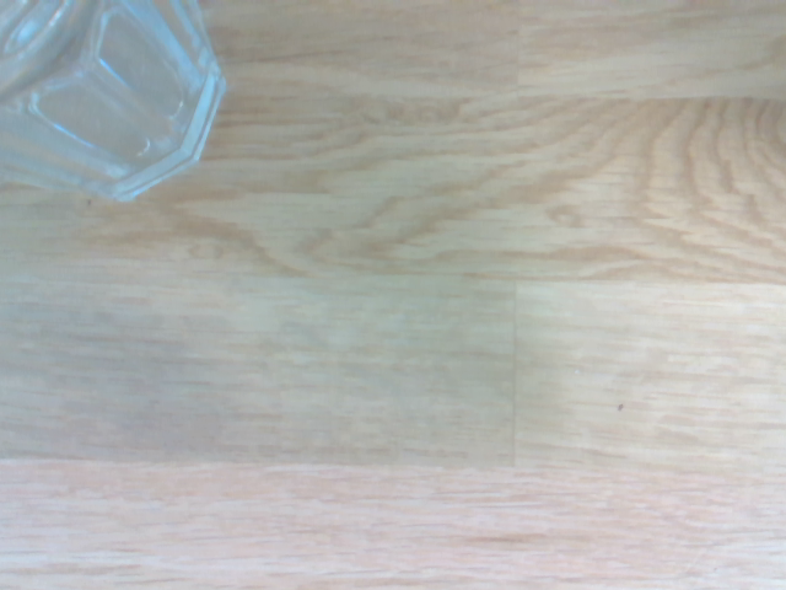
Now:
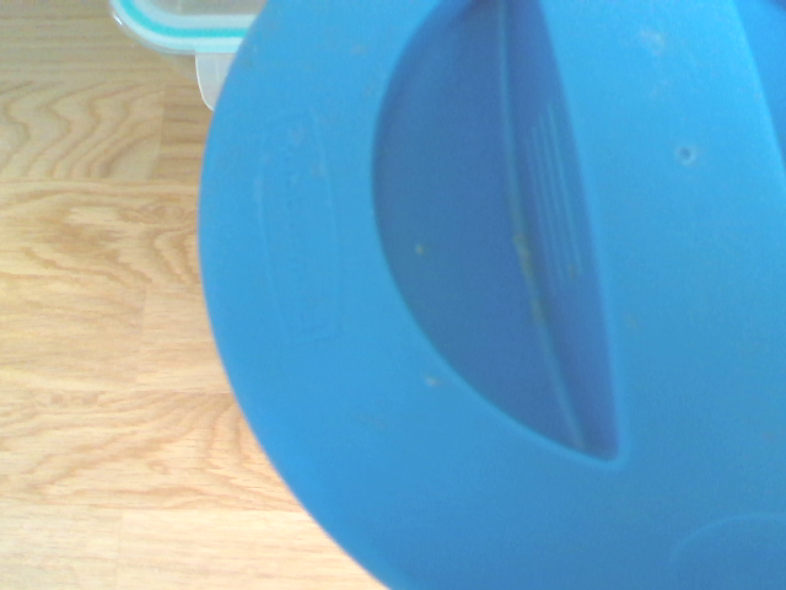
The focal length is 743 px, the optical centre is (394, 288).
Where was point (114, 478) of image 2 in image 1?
[498, 234]
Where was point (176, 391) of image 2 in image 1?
[583, 97]
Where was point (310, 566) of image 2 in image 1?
out of view
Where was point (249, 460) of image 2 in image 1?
[713, 205]
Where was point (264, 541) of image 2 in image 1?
[746, 330]
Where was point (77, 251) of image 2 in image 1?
out of view
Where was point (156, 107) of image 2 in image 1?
out of view
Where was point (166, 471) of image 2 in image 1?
[578, 223]
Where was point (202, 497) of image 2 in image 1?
[639, 262]
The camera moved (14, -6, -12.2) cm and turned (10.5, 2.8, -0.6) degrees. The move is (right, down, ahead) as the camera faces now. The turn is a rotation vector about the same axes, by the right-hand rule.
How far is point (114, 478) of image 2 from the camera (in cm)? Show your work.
Match in image 1: (498, 234)
Lens distortion: small
With the camera's turn undone = (498, 234) rotated by (-10.5, -2.8, 0.6) degrees = (461, 371)
Parallax in x = 461 - 114 = 347 px
Pixels from centre = 461 - 394 = 67 px
Depth = (focal length · move right - pixels from centre · move ahead) / parallax = (743 · 14 - 67 · (-12.2)) / 347 = (10402 - (-817.4)) / 347 = 11219.4 / 347 = 32.3 cm
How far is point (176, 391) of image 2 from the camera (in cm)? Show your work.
Match in image 1: (583, 97)
Lens distortion: small
With the camera's turn undone = (583, 97) rotated by (-10.5, -2.8, 0.6) degrees = (541, 240)
Parallax in x = 541 - 176 = 365 px
Pixels from centre = 541 - 394 = 147 px
Depth = (focal length · move right - pixels from centre · move ahead) / parallax = (743 · 14 - 147 · (-12.2)) / 365 = (10402 - (-1793.4)) / 365 = 12195.4 / 365 = 33.4 cm
